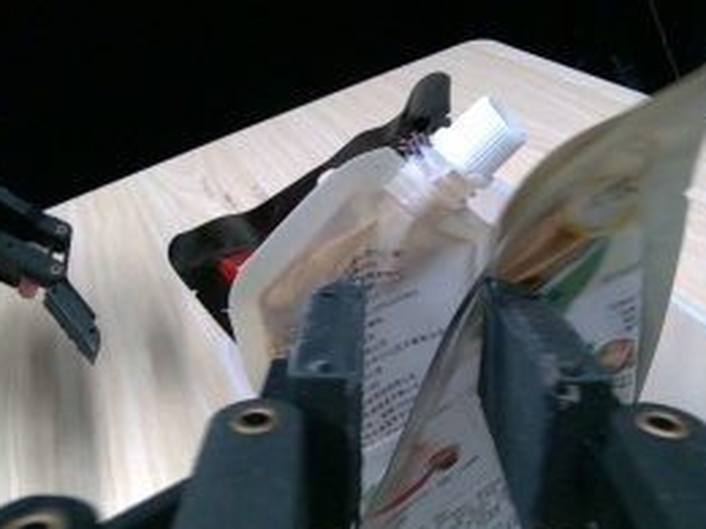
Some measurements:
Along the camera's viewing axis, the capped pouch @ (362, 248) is 17.5 centimetres out.
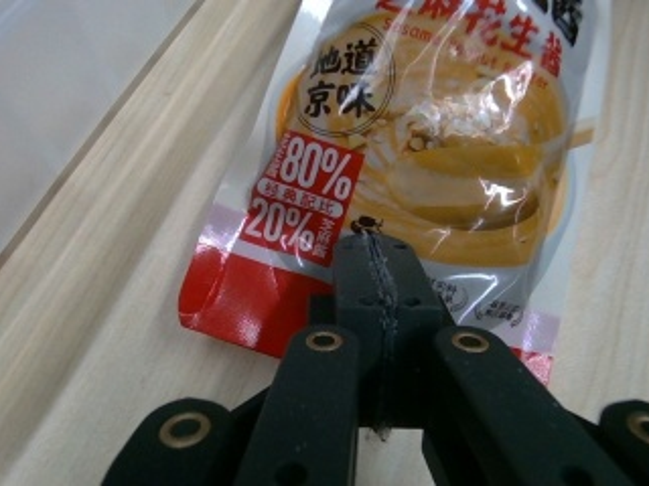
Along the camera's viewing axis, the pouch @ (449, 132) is 9.5 centimetres out.
